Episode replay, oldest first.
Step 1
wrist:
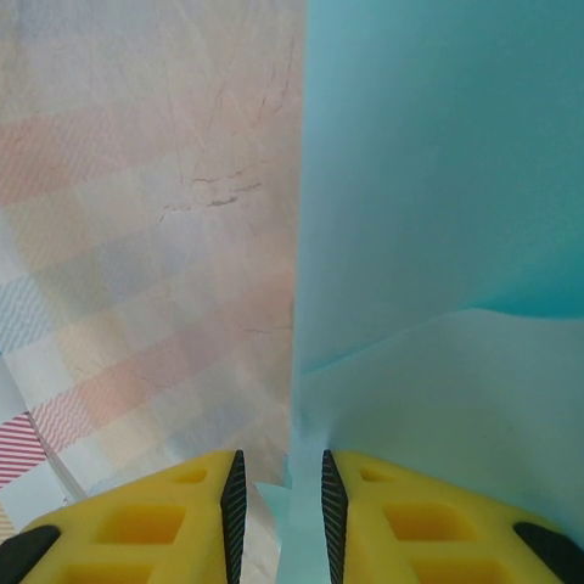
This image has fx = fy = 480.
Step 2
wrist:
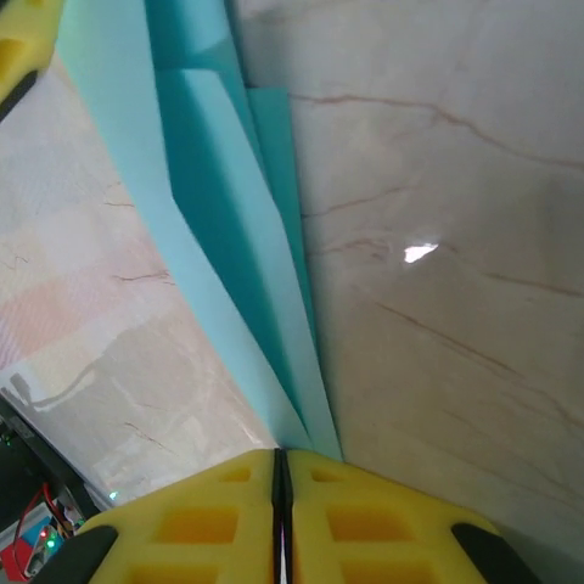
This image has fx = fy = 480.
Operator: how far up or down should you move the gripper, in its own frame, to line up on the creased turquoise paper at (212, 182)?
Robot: Up by 5.7 cm.
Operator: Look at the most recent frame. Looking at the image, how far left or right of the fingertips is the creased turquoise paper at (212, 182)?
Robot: Left by 1.0 cm.
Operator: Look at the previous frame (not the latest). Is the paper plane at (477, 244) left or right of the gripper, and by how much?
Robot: Right by 2.2 cm.
